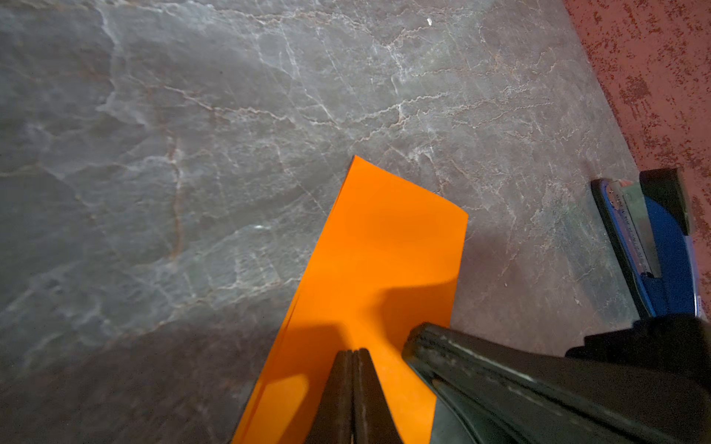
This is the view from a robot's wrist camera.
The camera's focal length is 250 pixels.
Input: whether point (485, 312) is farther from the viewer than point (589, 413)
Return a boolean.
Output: true
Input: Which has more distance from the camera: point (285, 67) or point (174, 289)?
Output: point (285, 67)
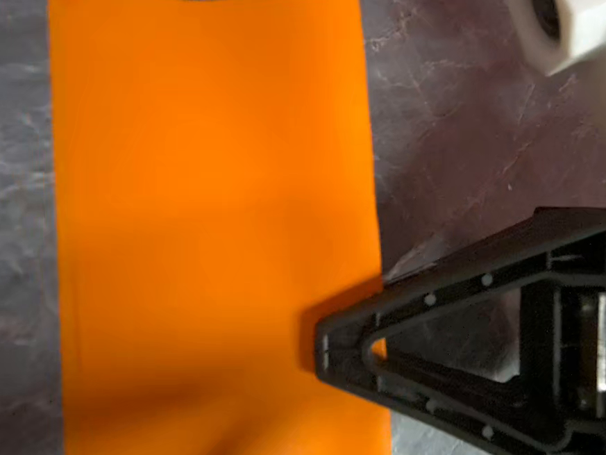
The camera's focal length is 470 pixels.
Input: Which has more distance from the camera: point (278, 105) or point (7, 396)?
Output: point (278, 105)
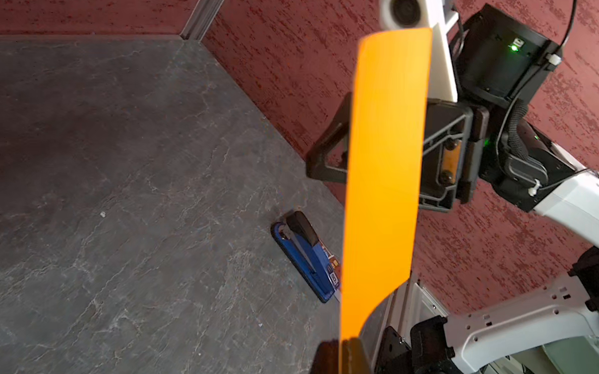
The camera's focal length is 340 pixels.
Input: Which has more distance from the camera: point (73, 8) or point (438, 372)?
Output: point (73, 8)
